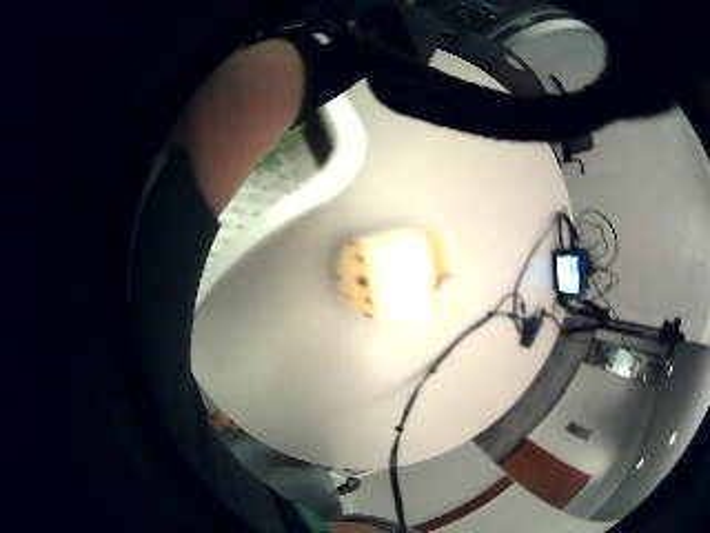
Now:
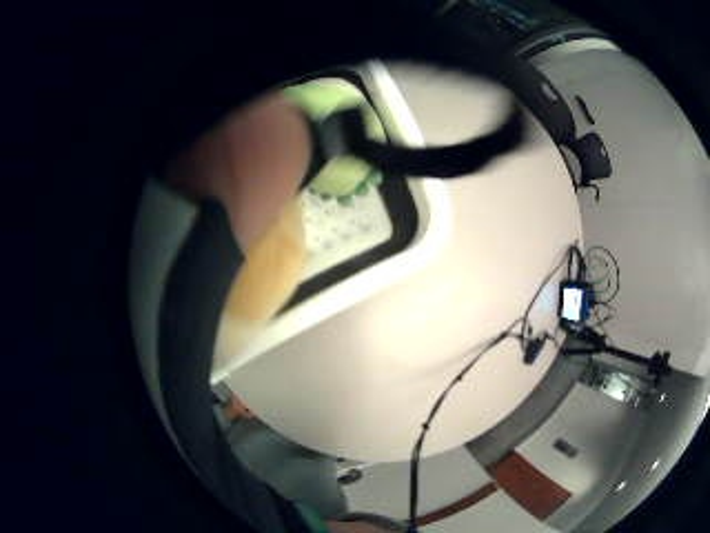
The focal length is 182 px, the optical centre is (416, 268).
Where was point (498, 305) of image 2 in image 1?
[477, 277]
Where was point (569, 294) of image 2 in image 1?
[563, 263]
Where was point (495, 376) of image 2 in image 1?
[489, 363]
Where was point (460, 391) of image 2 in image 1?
[449, 382]
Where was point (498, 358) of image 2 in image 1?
[489, 341]
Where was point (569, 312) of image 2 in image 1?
[565, 284]
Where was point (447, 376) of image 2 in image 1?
[425, 365]
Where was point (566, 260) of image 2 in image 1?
[555, 228]
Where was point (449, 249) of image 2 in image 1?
[405, 214]
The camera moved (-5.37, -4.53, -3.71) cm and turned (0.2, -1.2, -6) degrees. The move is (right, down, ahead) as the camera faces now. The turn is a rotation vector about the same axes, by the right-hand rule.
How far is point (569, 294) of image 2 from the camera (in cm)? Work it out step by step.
In image 1: (563, 263)
Lens distortion: too large to triangulate
Depth: about 40.2 cm
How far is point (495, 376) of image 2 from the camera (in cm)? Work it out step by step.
In image 1: (489, 363)
Lens distortion: too large to triangulate
Depth: about 36.1 cm
